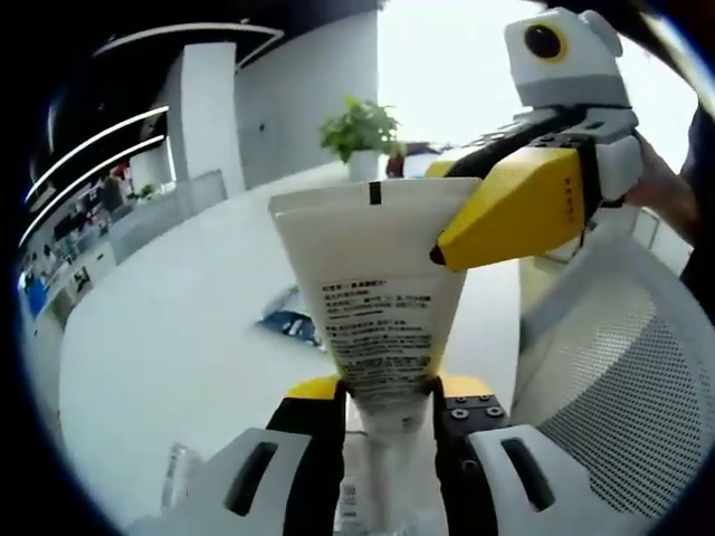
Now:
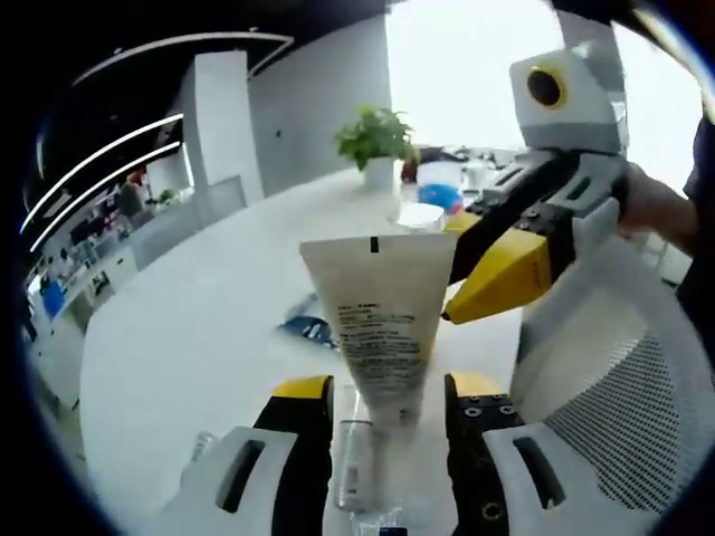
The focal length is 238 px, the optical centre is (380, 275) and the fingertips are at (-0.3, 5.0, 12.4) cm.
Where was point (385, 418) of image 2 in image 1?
[384, 428]
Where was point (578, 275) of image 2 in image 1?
[579, 268]
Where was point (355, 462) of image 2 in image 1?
[352, 479]
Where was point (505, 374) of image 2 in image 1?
[507, 381]
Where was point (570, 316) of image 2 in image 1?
[571, 312]
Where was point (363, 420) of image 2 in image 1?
[357, 430]
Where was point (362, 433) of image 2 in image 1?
[357, 446]
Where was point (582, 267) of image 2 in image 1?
[584, 260]
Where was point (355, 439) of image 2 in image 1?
[350, 453]
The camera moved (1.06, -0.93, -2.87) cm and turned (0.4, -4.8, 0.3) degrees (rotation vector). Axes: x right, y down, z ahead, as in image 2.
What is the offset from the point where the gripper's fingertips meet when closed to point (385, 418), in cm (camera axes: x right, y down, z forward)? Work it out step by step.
In image 1: (384, 428)
Lens distortion: large, but it mostly cancels out here
Corrected for the turn = (384, 428) rotated by (-0.4, 4.8, -0.3) degrees = (405, 431)
Shift in x = 405 − 385 = 20 px
Pixels from centre = 405 − 380 = 25 px
Depth = (focal length × move right − pixels from centre × move ahead) / shift = (238 × 1.06 − 25 × (-2.87)) / 20 = (252.28 − (-71.75)) / 20 = 324.03 / 20 = 16.2 cm
Right of the camera ≈ 0.4 cm
Down from the camera ≈ 11.2 cm
Offset = (right, down, depth) − fingertips = (0.4, 11.2, 16.2) − (-0.3, 5.0, 12.4) = (0.7, 6.2, 3.8) cm
Between the fingers? no
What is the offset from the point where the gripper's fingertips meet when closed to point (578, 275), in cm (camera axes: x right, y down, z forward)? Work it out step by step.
In image 1: (579, 268)
Lens distortion: too large to triangulate
Depth by eye ≈ 19.7 cm
Right of the camera ≈ 22.0 cm
Down from the camera ≈ 0.0 cm
Offset = (right, down, depth) − fingertips = (22.0, 0.0, 19.7) − (-0.3, 5.0, 12.4) = (22.3, -5.0, 7.3) cm
Between the fingers? no
